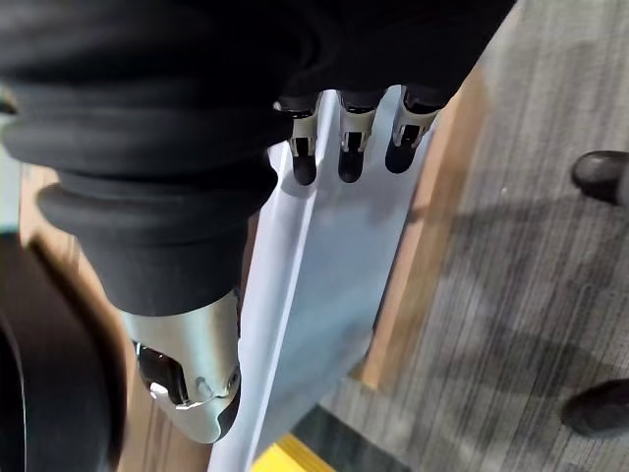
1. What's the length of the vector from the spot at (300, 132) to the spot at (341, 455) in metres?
0.772 m.
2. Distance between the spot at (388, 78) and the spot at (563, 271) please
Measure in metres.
0.564 m.
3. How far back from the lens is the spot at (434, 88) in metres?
0.091 m.
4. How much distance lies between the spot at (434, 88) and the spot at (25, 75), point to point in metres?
0.096 m.
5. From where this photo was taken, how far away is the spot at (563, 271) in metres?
0.477 m.
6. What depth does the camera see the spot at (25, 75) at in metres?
0.038 m.
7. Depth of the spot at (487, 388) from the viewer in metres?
0.534 m.
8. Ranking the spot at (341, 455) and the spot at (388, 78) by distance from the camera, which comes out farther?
The spot at (341, 455).
